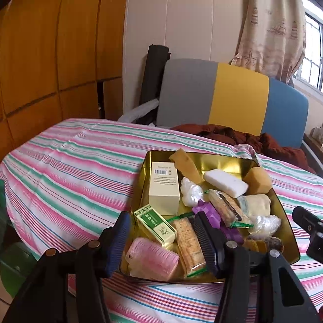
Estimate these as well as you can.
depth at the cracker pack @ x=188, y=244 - 0.190 m.
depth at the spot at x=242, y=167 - 0.356 m.
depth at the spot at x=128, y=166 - 0.382 m.
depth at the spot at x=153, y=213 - 0.226 m.
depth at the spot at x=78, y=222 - 0.235 m.
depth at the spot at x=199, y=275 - 0.161 m.
